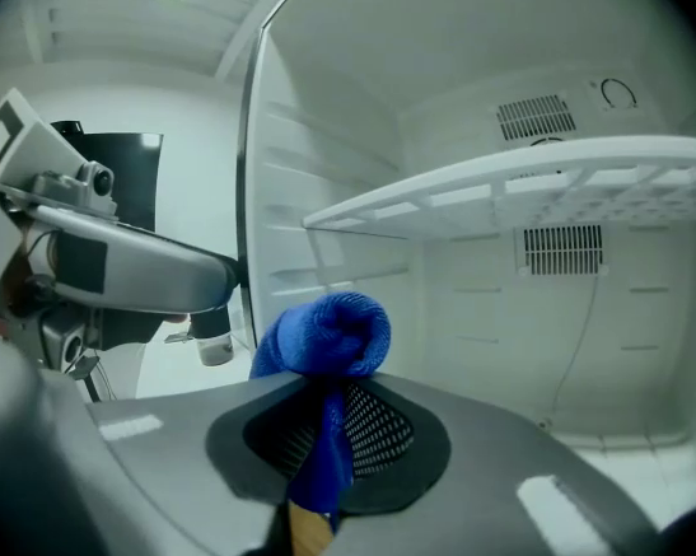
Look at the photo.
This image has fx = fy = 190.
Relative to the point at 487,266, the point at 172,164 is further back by 28.8 inches.
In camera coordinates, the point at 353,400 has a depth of 3.6 inches.
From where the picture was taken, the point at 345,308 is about 3.8 inches away.
